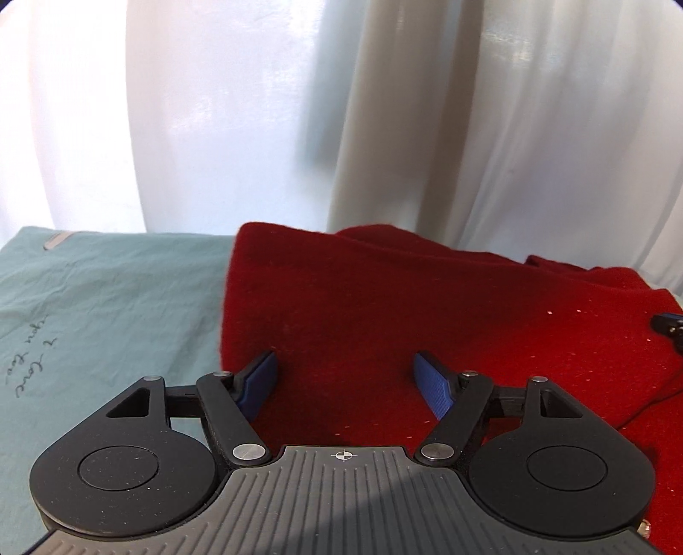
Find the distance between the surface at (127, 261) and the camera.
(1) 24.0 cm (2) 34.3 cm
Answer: 1
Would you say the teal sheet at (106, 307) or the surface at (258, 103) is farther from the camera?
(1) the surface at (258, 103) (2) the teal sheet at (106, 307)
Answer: 1
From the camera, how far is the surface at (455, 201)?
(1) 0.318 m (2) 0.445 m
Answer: 1
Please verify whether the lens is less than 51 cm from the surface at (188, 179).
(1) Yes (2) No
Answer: 1
